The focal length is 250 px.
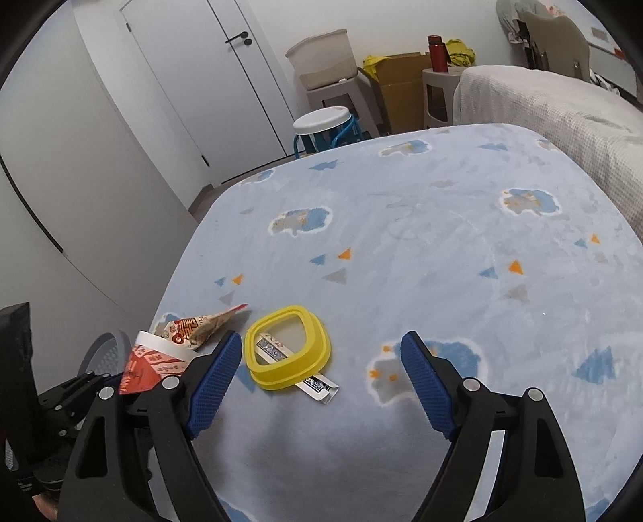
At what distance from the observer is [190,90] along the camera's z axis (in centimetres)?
123.2

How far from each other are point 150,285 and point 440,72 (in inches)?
55.62

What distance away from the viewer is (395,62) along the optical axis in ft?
2.868

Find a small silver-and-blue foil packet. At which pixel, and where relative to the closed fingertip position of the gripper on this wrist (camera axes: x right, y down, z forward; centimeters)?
(318, 388), offset (-0.4, 4.9, 3.2)

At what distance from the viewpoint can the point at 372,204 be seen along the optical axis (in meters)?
0.292

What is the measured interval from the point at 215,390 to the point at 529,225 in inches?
11.72

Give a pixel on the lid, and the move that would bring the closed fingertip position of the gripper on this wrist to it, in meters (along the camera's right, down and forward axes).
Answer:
(287, 347), offset (-0.030, 0.031, 0.073)

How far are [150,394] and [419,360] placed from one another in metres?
0.104

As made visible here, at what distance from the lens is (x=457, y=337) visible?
0.525ft

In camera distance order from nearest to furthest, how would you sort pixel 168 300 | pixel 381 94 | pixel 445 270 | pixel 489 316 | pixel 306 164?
pixel 489 316 → pixel 445 270 → pixel 168 300 → pixel 306 164 → pixel 381 94

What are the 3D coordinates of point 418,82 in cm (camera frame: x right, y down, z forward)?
(50.2, -97.3, 93.9)

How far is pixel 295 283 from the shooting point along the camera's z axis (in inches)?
9.96

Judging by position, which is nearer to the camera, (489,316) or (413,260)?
(489,316)

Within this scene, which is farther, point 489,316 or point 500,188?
point 500,188

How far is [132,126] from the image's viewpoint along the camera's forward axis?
105.4 cm

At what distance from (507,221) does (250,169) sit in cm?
191.3

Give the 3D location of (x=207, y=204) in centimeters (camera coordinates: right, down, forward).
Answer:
(-88.6, -49.6, 171.7)

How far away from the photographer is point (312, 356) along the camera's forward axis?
174 mm

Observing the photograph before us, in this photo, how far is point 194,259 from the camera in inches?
14.24
